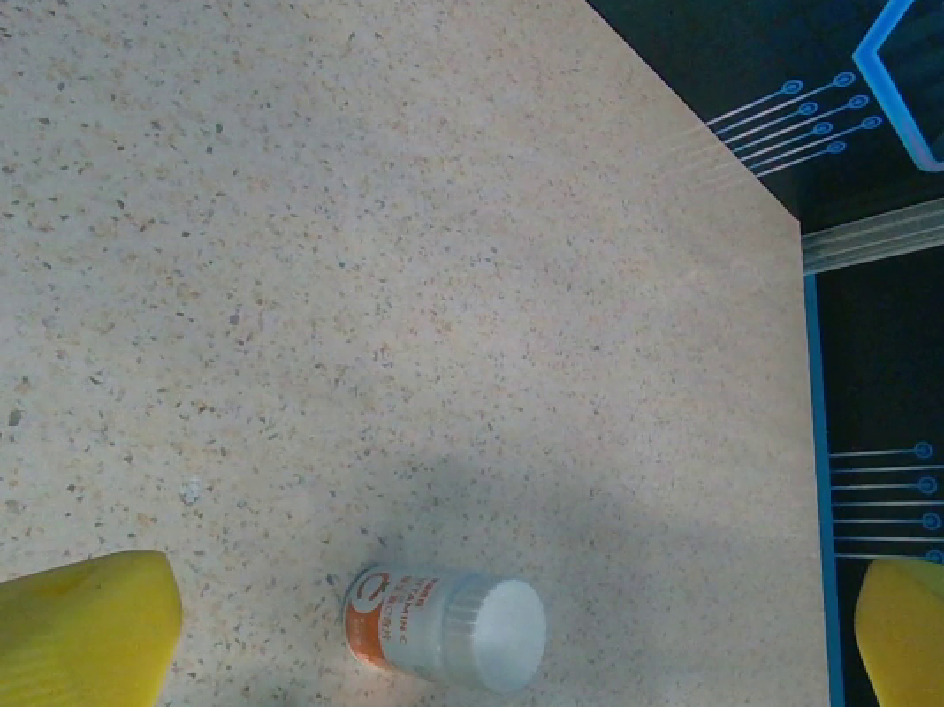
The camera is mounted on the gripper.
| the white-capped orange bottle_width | 1.4 inches |
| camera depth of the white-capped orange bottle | 10.0 inches |
